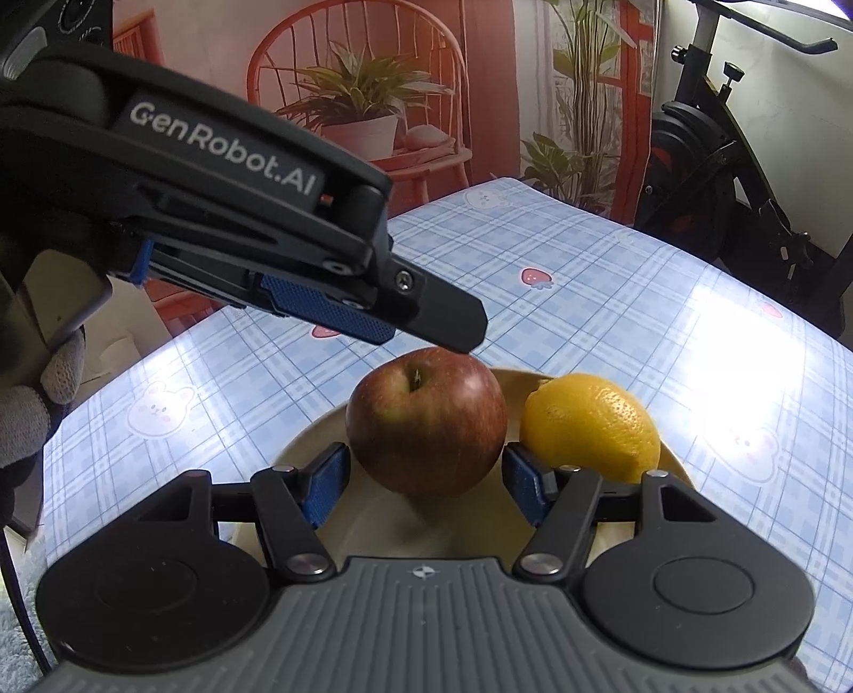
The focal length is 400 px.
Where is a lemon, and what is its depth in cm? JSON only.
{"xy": [589, 427], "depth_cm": 12.6}
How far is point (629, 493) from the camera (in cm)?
8.1
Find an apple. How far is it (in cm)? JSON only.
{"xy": [427, 427], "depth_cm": 11.0}
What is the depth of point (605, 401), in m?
0.130
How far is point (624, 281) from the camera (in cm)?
28.8
